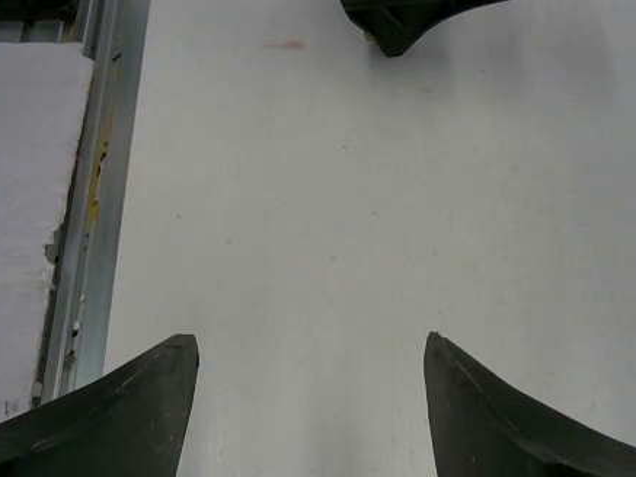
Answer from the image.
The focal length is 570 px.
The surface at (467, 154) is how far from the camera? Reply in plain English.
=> The depth of the surface at (467, 154) is 38.5 cm.
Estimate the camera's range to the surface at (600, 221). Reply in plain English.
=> The range from the camera to the surface at (600, 221) is 36.1 cm.
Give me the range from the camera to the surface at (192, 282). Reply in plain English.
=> From the viewpoint of this photo, the surface at (192, 282) is 34.8 cm away.
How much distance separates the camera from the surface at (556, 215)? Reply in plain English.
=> The surface at (556, 215) appears at a camera distance of 36.3 cm.
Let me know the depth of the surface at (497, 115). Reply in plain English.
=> The surface at (497, 115) sits 39.8 cm from the camera.
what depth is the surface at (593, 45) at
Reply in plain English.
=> From the lens, the surface at (593, 45) is about 42.4 cm away.
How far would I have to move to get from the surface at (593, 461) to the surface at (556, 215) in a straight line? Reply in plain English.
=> The actual distance between the surface at (593, 461) and the surface at (556, 215) is close to 32.0 cm.
